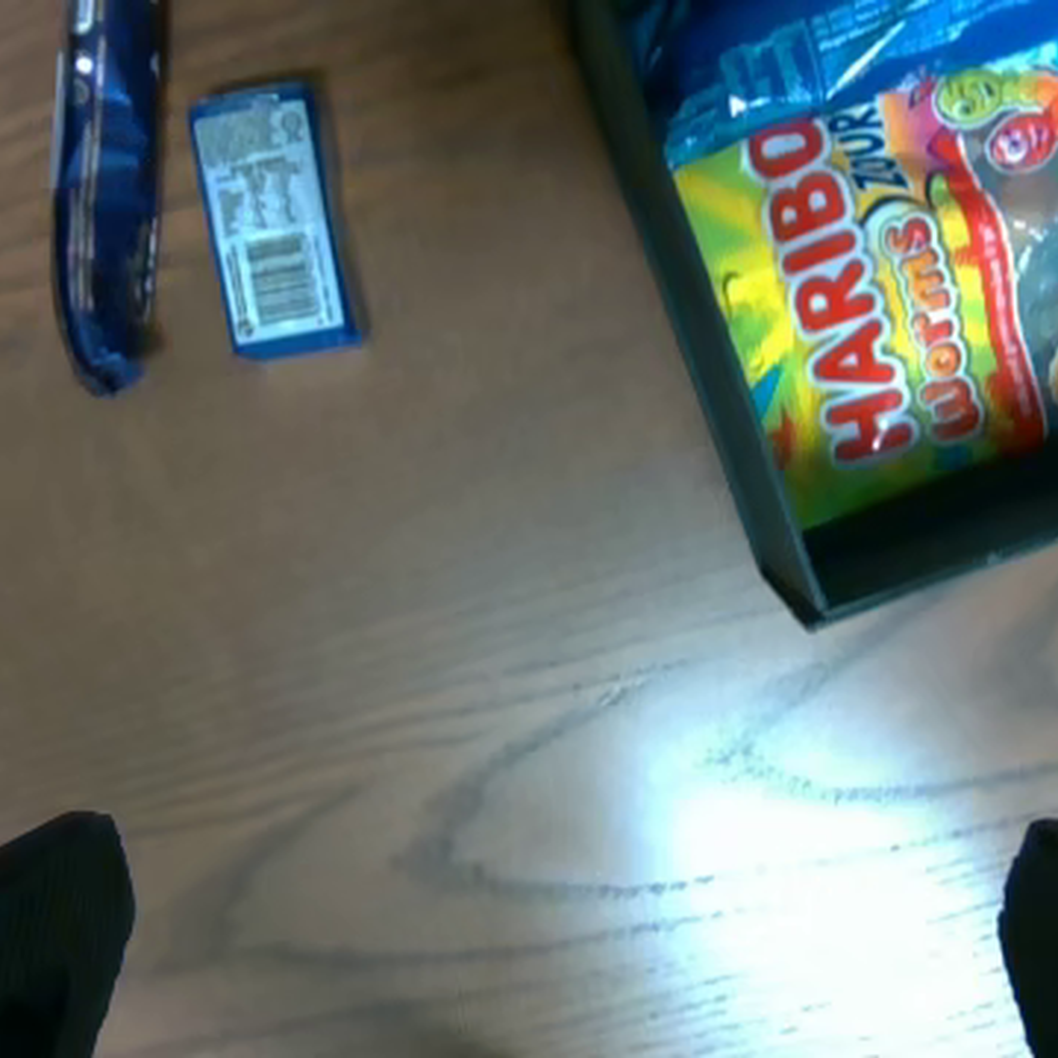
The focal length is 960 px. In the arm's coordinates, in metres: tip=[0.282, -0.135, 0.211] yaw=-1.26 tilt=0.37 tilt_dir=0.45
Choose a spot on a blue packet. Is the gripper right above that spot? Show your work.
Blue packet: at (260, 145)
Spot straight below the gripper: (588, 569)
Error right in the picture ~ -0.099 m
Error up in the picture ~ 0.129 m
Picture right, in the arm's axes = (cos(yaw), sin(yaw)) = (cos(-1.26), sin(-1.26)) = (0.306, -0.952)
Picture up, in the arm's axes = (-sin(yaw), cos(yaw)) = (0.952, 0.306)
Move = error right * picture right + error up * picture up = -0.099 * (0.306, -0.952) + 0.129 * (0.952, 0.306) = (0.093, 0.134) m
Goal = tip + move = (0.282, -0.135) + (0.093, 0.134) = (0.375, -0.001) m
Distance to move = sqrt(0.093**2 + 0.134**2) = 0.163 m
Lined up (within 0.02 m)? 0.163 >= 0.02, so no
